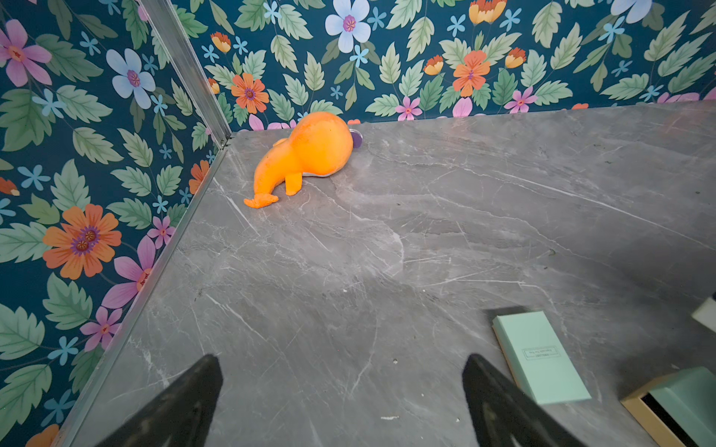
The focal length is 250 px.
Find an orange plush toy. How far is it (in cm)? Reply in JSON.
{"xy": [314, 152], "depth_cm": 43.5}
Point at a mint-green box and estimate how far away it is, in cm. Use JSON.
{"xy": [543, 370], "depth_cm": 24.9}
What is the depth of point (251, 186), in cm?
50.1
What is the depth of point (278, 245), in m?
0.41
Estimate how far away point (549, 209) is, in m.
0.39
